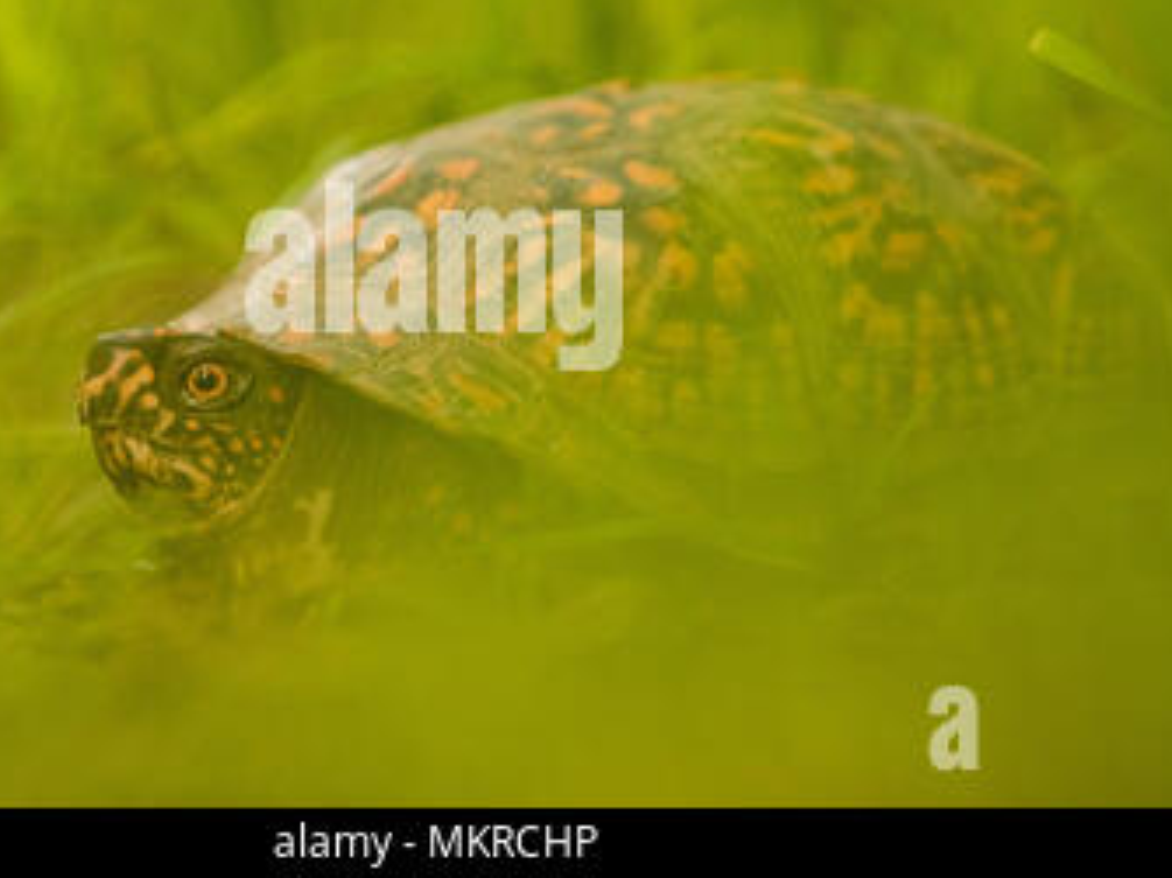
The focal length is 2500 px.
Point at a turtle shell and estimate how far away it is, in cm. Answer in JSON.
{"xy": [725, 278], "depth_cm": 34.3}
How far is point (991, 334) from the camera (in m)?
0.349
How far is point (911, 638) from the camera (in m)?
0.270
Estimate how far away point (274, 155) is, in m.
0.456
